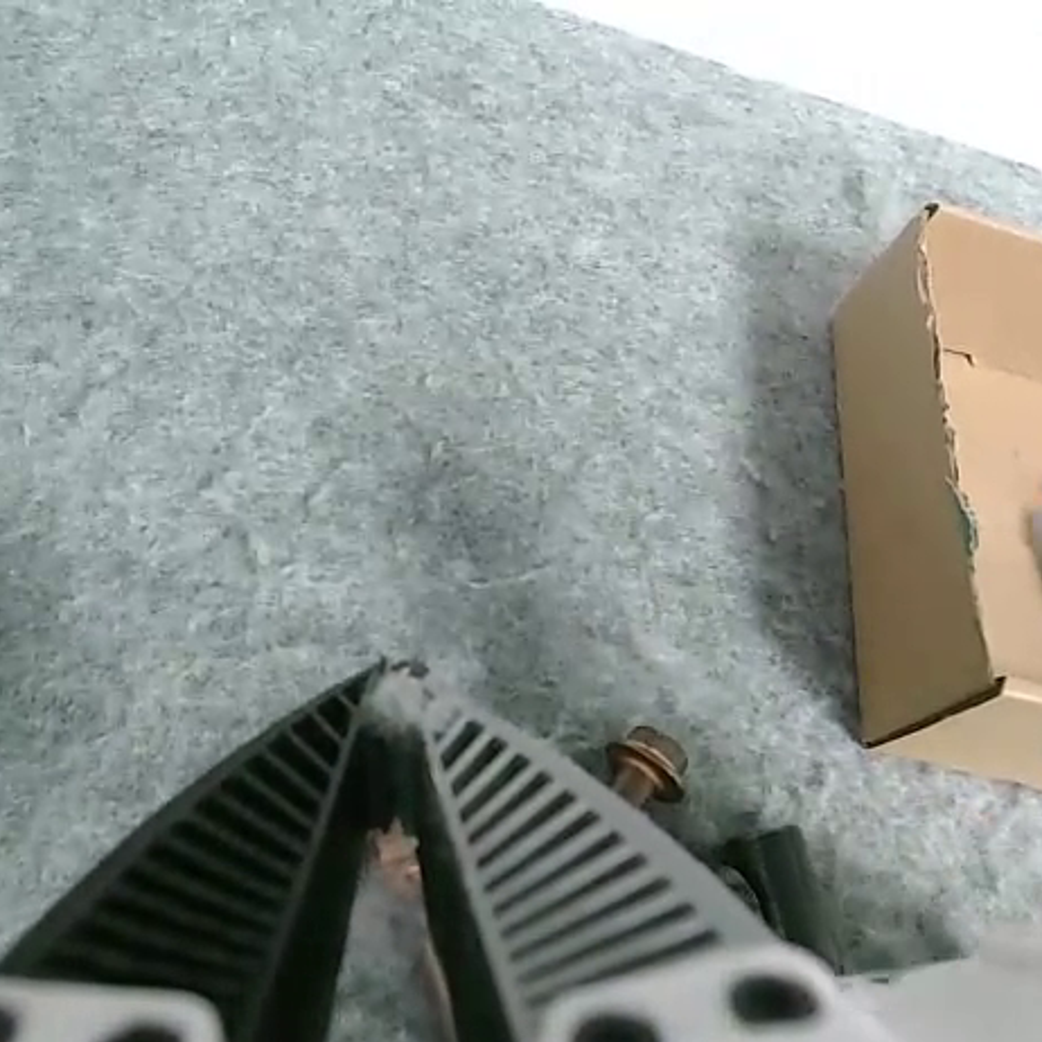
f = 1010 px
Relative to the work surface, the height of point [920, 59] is 2.5 cm.
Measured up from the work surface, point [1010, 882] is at 0.0 cm.
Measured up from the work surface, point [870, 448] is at 1.5 cm.
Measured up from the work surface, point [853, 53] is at 1.9 cm.
